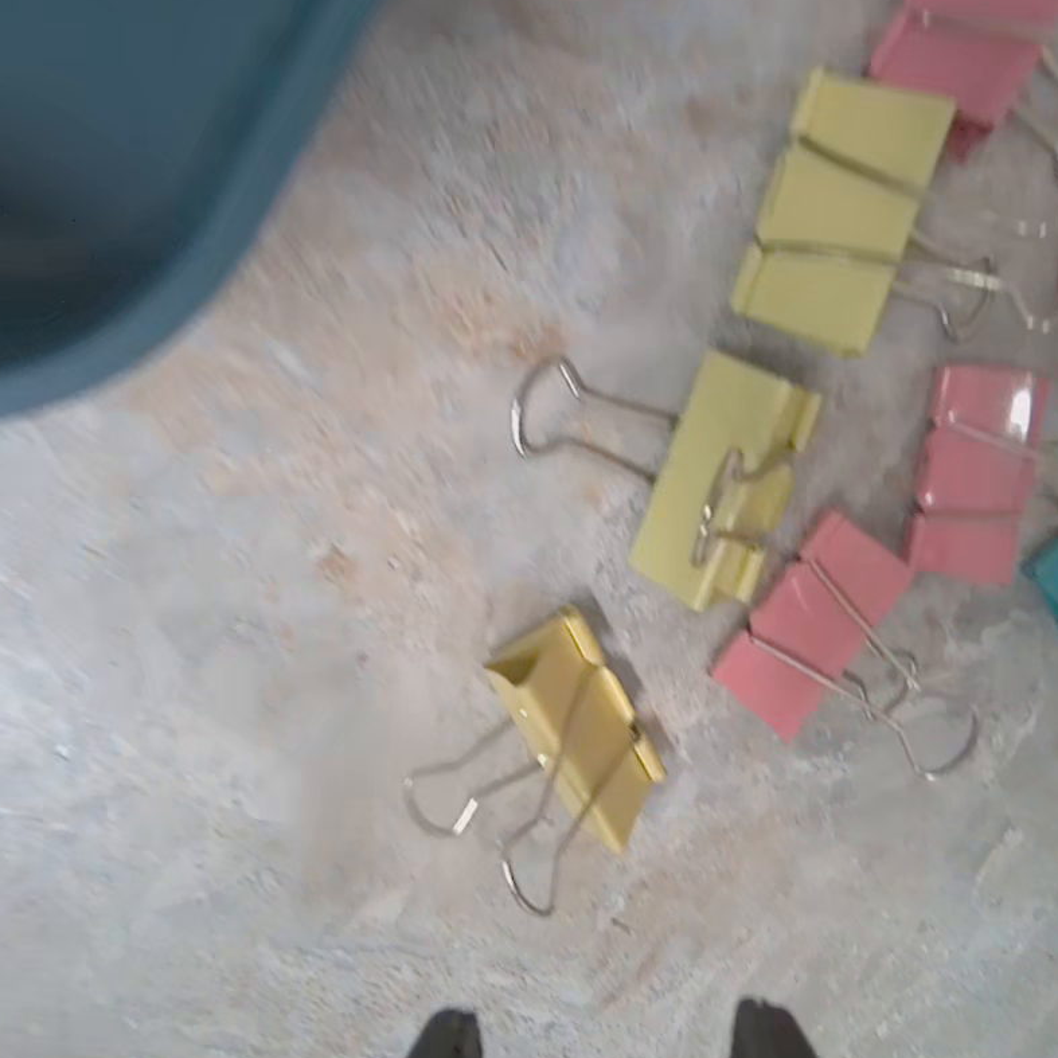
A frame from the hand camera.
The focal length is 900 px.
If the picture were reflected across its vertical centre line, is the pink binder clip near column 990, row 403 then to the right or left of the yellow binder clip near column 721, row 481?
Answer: left
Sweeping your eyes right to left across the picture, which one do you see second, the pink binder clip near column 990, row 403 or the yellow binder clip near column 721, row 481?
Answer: the yellow binder clip
